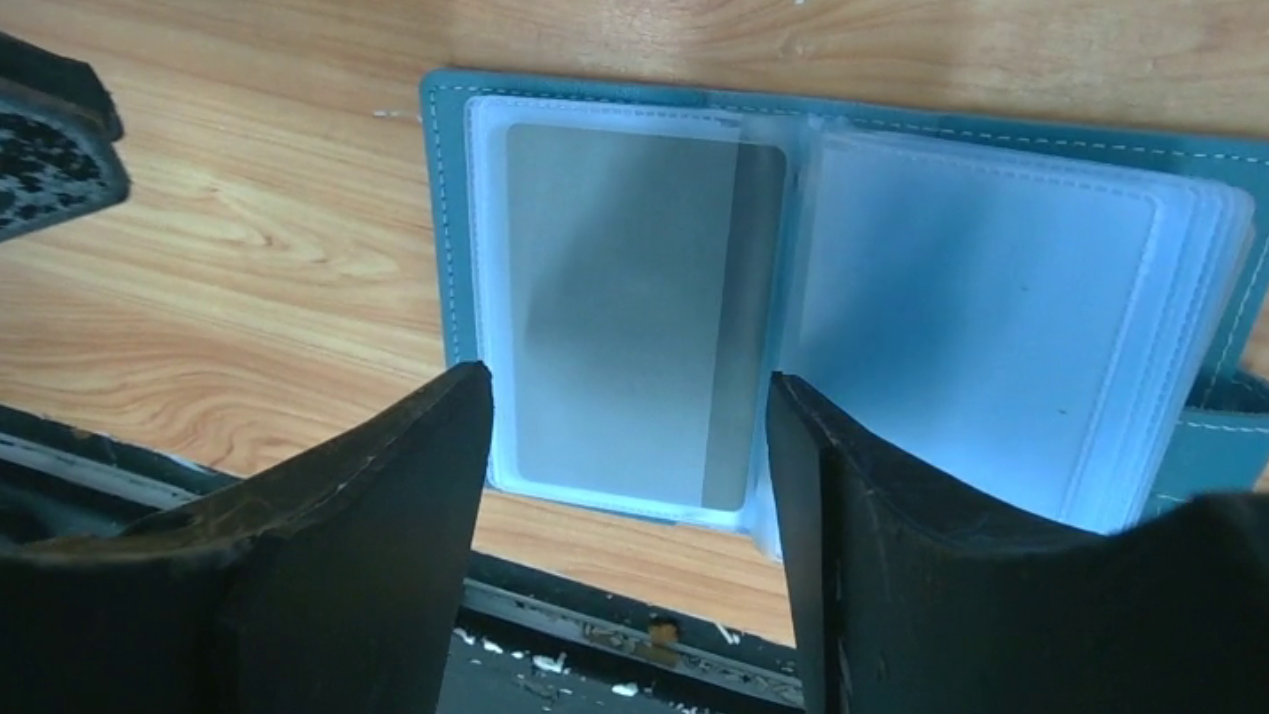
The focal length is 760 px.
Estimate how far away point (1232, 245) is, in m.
0.108
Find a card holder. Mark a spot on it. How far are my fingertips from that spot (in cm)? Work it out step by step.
Where the fingertips would meet: at (625, 383), depth ~ 14.9 cm
Card holder: at (629, 400), depth ~ 16.6 cm
Ahead = object depth - fingertip depth = 16.6 - 14.9 = 1.7 cm
Right of the fingertips ~ 0.0 cm
Down from the fingertips ~ 0.6 cm
Total distance = sqrt(ahead**2 + right**2 + down**2) = sqrt(1.7**2 + 0.0**2 + 0.6**2) = 1.8 cm
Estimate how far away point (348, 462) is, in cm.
9.3
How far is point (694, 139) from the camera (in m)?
0.141
